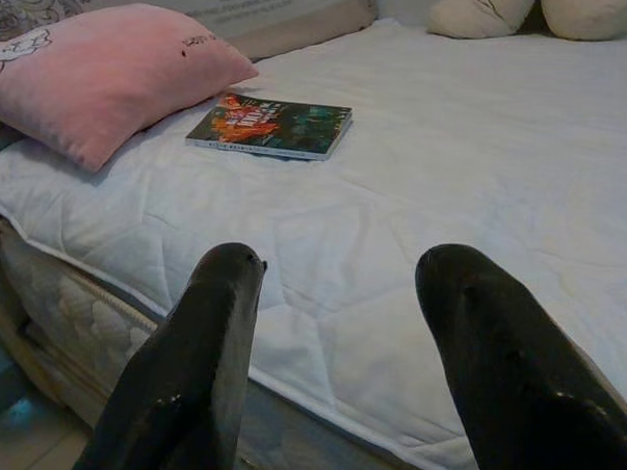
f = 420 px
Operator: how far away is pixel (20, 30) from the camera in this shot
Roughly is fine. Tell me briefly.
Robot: Pixel (20, 30) sits about 62 centimetres away.
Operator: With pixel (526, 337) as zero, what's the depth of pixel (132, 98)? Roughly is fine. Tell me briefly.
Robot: 46 centimetres.
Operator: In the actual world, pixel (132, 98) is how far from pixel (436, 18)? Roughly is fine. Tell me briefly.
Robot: My estimate is 89 centimetres.
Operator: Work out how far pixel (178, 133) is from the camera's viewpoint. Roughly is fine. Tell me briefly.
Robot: It's about 58 centimetres away.
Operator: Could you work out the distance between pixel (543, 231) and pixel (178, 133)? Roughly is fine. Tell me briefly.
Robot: My estimate is 46 centimetres.
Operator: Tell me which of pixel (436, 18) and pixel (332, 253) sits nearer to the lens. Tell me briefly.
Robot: Should be pixel (332, 253).
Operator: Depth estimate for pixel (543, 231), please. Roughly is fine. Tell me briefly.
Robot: Pixel (543, 231) sits about 39 centimetres away.
